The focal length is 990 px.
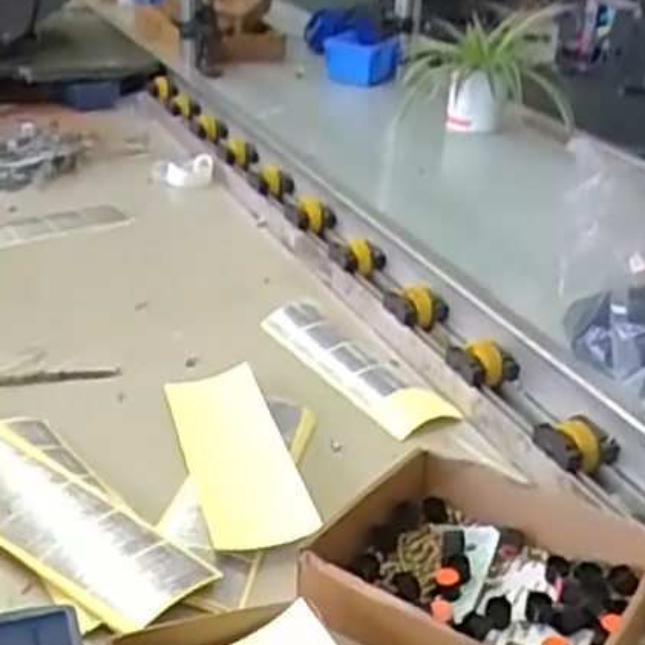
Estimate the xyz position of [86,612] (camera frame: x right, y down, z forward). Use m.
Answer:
(-0.160, 0.197, 0.668)

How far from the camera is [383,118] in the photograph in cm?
211.7

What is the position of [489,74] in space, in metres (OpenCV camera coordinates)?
(0.269, -0.399, 1.612)

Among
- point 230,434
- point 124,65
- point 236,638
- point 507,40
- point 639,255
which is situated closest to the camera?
point 236,638

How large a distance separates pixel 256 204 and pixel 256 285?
27.0cm

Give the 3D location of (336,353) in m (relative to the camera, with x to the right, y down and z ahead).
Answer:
(0.015, 0.033, 1.073)

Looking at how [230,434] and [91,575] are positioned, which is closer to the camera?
[91,575]

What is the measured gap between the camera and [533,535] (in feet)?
2.550

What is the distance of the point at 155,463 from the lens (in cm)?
104.0

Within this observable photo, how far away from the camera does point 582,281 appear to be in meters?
0.920

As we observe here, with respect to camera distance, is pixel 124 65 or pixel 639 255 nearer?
pixel 639 255

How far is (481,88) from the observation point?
5.413 feet

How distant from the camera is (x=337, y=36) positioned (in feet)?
6.829

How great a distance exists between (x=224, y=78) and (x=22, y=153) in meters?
0.473

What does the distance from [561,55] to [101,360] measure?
166.3 cm

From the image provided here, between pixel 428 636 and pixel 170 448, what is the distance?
1.519 feet

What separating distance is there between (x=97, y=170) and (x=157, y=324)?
503 millimetres

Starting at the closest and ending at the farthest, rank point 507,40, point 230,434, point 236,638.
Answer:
1. point 236,638
2. point 230,434
3. point 507,40

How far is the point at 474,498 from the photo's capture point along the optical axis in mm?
806

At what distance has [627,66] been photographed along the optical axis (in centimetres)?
206.0

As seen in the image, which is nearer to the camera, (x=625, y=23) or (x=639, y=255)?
(x=639, y=255)

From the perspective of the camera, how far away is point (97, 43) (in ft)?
5.809

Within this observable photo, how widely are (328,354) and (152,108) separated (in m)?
1.179
